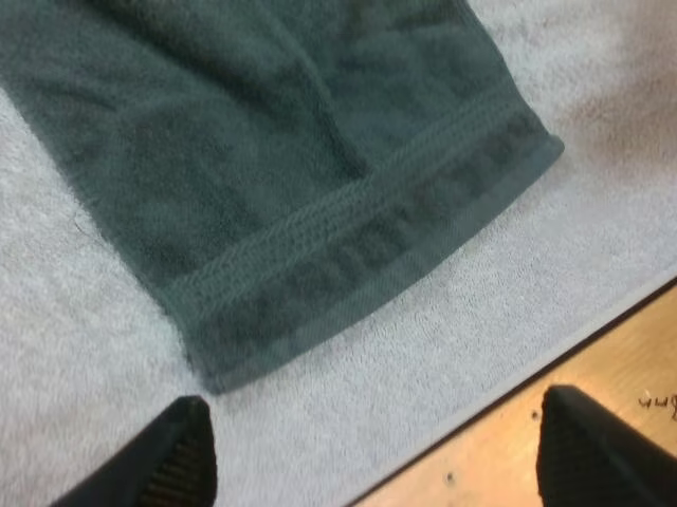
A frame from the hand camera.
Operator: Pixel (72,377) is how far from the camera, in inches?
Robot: 11.7 inches
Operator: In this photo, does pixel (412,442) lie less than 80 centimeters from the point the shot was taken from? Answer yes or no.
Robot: yes
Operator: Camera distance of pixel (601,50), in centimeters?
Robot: 47.3 centimeters
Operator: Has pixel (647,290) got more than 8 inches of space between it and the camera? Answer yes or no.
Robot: yes
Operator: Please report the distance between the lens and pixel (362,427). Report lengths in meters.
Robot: 0.342 meters
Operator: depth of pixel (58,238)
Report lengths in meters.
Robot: 0.309 meters
